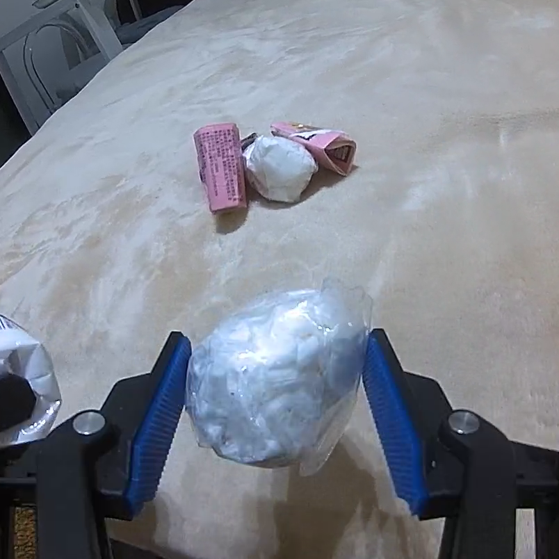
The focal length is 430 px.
the plastic bag at <272, 383> span across	45mm
the plastic bag at <272, 383> to the pink printed packet at <334, 151> dist	235mm
